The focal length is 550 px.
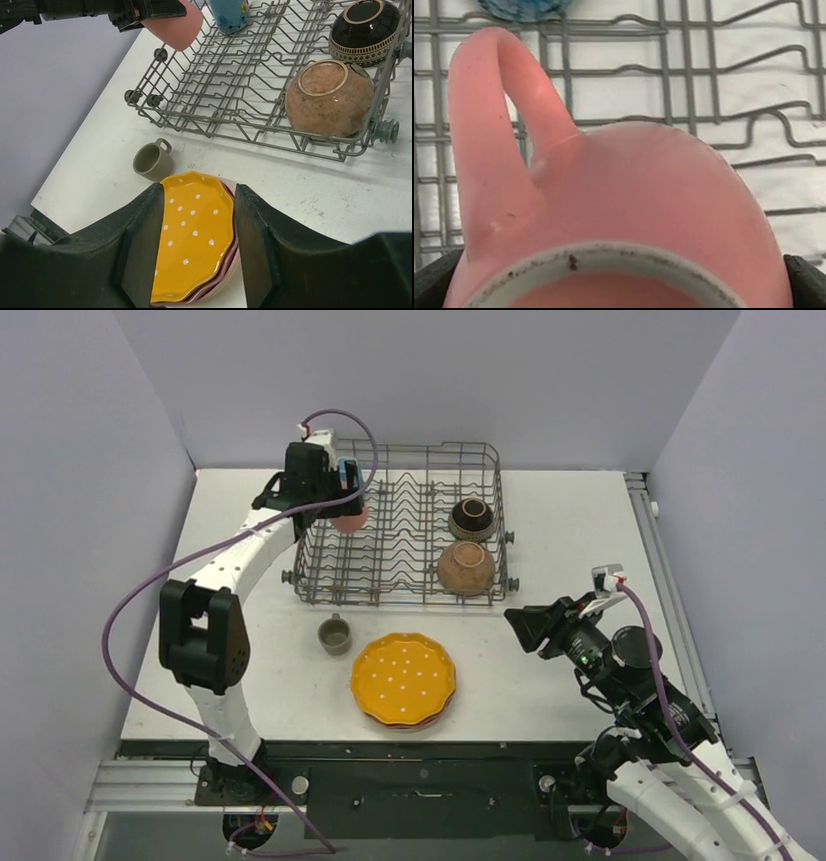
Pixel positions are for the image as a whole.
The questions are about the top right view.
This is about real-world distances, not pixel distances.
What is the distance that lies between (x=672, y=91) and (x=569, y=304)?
10.01 inches

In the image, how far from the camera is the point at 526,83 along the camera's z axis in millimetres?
136

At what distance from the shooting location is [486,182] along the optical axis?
101mm

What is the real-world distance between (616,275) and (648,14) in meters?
0.269

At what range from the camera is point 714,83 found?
13.10 inches

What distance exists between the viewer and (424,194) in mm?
302

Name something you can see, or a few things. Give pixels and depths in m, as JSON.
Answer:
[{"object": "pink ceramic handled cup", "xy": [620, 209], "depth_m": 0.094}]

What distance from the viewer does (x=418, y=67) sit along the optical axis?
31.0 centimetres

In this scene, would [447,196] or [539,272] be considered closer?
[539,272]

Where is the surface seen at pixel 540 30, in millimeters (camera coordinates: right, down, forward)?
(-44, -69, 321)

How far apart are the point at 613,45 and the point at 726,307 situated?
0.852 ft

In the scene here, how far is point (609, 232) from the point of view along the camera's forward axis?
8.8 centimetres

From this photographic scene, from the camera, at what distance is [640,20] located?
1.078ft

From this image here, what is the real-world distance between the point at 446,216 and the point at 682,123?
144 mm

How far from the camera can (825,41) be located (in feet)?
1.149

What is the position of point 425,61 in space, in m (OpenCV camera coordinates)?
(-0.105, -0.050, 0.311)

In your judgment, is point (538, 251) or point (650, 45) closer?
point (538, 251)
